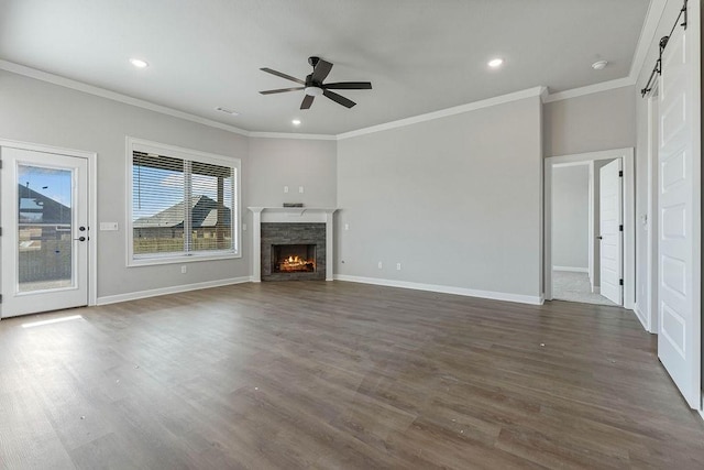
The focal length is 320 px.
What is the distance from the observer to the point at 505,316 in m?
3.91

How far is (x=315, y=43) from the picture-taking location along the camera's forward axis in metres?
3.36

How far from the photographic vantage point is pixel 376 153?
20.5 feet

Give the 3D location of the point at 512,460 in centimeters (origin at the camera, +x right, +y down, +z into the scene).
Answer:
(75, 106, 148)

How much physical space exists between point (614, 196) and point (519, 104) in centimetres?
194

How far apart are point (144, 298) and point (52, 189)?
1915 millimetres

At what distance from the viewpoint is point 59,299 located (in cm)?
426

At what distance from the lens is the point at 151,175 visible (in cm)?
519

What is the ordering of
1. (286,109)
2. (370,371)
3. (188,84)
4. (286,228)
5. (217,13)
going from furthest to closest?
(286,228) > (286,109) > (188,84) > (217,13) > (370,371)

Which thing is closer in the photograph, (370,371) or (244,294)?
(370,371)

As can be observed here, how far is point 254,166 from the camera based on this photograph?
655 centimetres

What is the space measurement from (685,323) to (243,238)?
624 centimetres

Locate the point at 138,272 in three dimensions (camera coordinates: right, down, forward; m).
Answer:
(-3.38, 0.59, 4.99)

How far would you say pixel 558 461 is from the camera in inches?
57.9

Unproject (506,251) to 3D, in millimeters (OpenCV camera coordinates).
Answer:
(2340, 250, 4781)

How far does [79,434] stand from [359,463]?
150 cm

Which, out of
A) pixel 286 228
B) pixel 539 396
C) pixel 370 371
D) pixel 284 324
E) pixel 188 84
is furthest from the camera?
pixel 286 228

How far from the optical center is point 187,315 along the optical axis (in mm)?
4000

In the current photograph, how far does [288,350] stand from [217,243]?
4002 mm

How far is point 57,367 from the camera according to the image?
2.53m

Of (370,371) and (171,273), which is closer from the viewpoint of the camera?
(370,371)

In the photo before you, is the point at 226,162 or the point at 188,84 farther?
the point at 226,162

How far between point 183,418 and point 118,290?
12.8 feet
